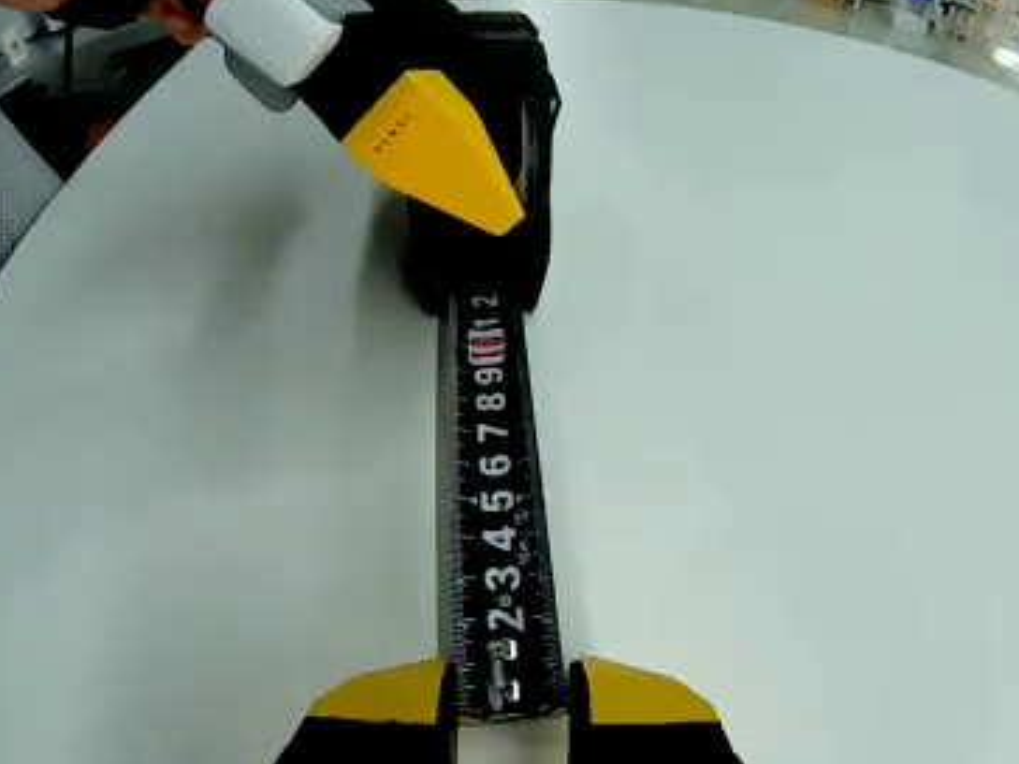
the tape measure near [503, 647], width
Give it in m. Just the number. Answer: 0.022
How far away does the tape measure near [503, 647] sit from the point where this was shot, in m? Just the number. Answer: 0.113
